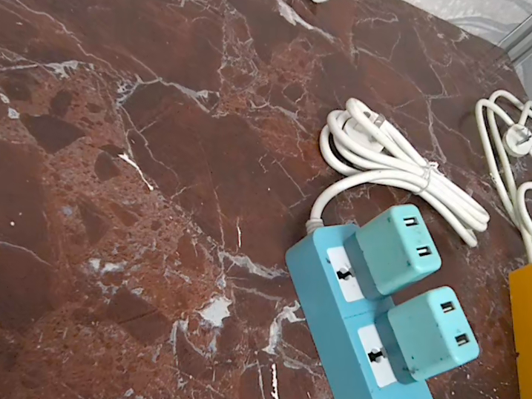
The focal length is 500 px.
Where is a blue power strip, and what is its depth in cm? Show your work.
Location: (386, 348)
Edges: (329, 382), (471, 332)
Size in pixels = √((471 - 329)² + (382 - 332)²) = 151 px
Actual size ≈ 8.7 cm
Distance from the camera = focal length × actual size / size in pixels = 500 × 8.7 / 151 = 28.8 cm
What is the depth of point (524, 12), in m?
0.751
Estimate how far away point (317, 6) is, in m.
0.498
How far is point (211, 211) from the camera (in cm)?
31.6
